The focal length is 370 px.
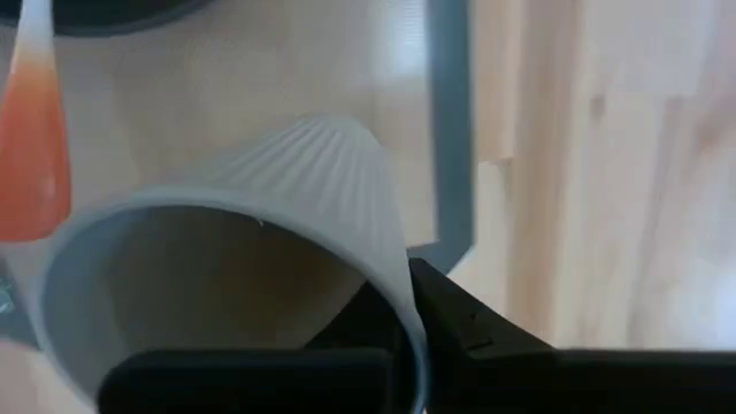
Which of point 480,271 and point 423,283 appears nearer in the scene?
point 423,283

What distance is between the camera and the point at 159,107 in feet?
0.62

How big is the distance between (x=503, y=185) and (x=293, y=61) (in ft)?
0.48

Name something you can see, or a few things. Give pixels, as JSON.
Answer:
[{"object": "white ribbed cup", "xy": [240, 219]}, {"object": "orange utensil", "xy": [33, 150]}]

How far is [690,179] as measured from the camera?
264 mm

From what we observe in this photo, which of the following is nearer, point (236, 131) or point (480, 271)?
point (236, 131)

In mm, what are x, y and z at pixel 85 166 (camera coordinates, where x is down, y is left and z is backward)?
(-23, 147, -191)

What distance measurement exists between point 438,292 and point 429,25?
17.0cm

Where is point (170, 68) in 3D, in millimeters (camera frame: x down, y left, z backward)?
(-71, 100, -185)

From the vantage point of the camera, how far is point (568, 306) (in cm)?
27.8

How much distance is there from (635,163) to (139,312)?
292 millimetres

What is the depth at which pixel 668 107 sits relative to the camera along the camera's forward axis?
0.796 ft

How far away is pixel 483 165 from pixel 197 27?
0.572ft

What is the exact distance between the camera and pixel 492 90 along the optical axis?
0.22 meters

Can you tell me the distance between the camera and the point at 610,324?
292mm

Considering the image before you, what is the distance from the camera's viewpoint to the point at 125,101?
0.609ft

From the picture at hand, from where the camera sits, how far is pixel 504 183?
0.24m

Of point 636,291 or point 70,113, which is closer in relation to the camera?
point 70,113
